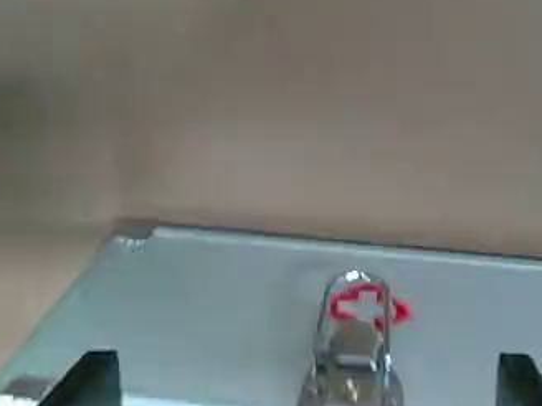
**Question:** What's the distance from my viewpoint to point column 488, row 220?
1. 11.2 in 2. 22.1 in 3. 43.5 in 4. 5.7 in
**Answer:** 1

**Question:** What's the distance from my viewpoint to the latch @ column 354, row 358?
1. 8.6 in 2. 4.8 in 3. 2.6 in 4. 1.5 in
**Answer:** 1

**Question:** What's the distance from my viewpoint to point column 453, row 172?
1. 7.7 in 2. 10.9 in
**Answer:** 2

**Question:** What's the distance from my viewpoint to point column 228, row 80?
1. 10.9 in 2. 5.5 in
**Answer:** 1

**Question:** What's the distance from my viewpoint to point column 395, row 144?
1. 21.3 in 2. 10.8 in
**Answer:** 2

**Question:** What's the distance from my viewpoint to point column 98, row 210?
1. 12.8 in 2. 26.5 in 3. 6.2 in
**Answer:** 1

